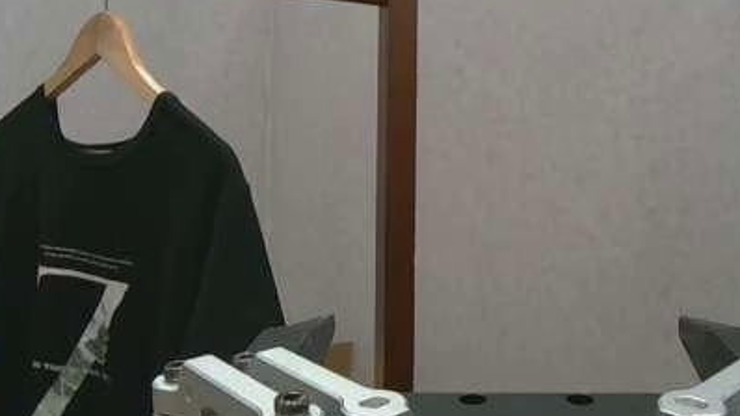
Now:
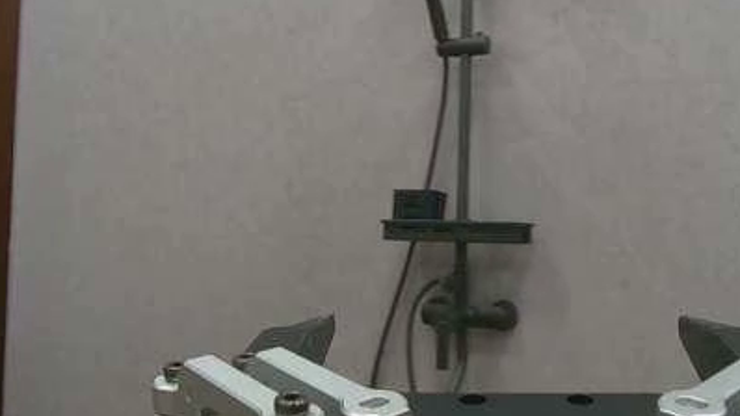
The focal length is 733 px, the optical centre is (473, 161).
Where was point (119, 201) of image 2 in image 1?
[469, 213]
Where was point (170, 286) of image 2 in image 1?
[520, 298]
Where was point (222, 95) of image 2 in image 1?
[566, 104]
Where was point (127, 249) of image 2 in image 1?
[477, 260]
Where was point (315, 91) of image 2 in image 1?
[666, 94]
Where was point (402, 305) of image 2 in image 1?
out of view
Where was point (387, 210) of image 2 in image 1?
out of view
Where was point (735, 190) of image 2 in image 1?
out of view
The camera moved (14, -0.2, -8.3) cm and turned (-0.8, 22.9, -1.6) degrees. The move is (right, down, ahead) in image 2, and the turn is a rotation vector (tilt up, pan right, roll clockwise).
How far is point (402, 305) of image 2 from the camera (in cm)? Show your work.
Match in image 1: out of view, so can't triangulate
Estimated depth ~ 151.6 cm
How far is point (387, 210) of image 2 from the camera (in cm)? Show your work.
Match in image 1: out of view, so can't triangulate
Estimated depth ~ 155.4 cm
